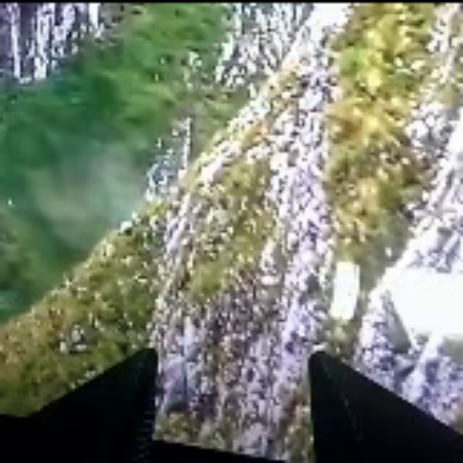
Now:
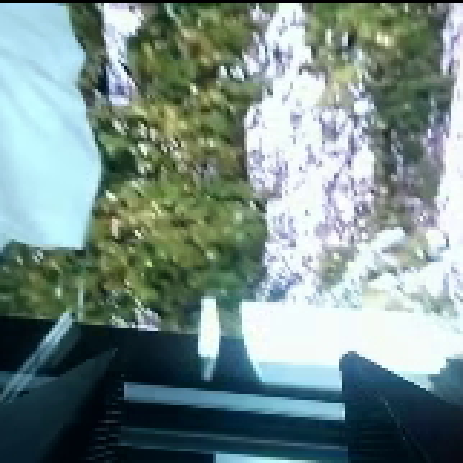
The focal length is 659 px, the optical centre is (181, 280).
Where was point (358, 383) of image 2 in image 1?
on the gripper
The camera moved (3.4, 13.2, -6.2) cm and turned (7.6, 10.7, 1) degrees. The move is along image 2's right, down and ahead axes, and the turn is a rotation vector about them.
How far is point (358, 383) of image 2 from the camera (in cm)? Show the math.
Match in image 1: it moves with the camera, so can't triangulate
Depth by eye ≈ 16.0 cm
